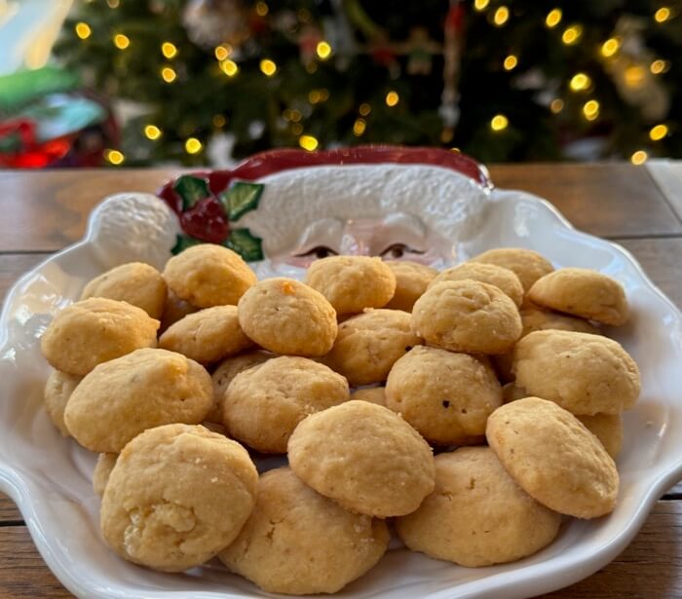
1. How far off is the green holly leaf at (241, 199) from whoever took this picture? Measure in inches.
20.9 inches
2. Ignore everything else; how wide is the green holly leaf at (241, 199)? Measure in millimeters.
15 millimeters
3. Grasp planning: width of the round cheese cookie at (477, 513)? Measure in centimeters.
5.1 centimeters
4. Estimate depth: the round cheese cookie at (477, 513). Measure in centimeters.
35.7 centimeters
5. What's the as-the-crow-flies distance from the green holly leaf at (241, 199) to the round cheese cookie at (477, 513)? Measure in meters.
0.226 meters
